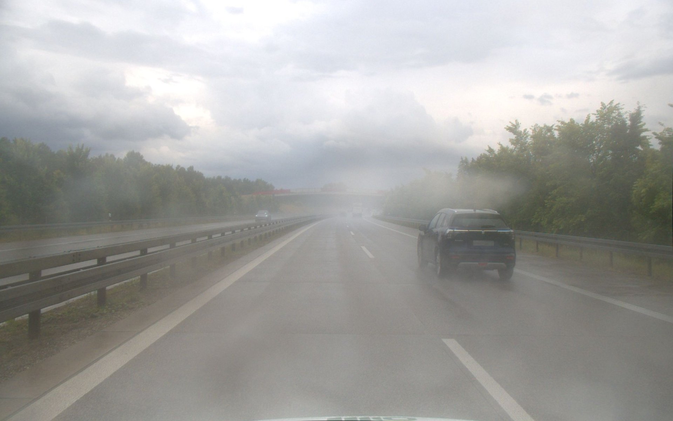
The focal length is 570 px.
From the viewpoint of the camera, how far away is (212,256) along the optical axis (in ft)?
54.3

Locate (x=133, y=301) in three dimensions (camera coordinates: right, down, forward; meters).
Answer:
(-3.45, 1.48, 9.34)

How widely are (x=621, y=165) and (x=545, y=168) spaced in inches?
216

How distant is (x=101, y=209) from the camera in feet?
150

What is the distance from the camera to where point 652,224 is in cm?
1943

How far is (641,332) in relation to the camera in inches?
284

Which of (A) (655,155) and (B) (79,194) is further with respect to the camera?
(B) (79,194)

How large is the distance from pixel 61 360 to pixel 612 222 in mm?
21859

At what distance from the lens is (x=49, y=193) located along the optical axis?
38428 millimetres

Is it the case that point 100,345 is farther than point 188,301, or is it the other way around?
point 188,301

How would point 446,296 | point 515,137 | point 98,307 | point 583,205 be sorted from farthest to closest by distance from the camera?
1. point 515,137
2. point 583,205
3. point 446,296
4. point 98,307

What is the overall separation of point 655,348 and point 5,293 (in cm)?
682

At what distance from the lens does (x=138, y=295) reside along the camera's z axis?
9.70 m

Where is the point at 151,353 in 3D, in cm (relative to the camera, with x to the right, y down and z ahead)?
(-203, 149, 603)

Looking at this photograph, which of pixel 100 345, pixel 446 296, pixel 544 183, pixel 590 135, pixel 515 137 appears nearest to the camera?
pixel 100 345

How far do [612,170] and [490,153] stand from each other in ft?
55.5

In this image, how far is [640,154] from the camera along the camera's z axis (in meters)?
22.8

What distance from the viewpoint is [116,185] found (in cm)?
5050

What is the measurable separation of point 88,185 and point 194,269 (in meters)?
33.7

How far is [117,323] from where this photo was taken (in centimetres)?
775

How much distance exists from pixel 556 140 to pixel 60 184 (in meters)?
33.7

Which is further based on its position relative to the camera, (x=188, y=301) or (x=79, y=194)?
(x=79, y=194)

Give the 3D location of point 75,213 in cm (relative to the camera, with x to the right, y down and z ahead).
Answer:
(-2031, 45, 4310)
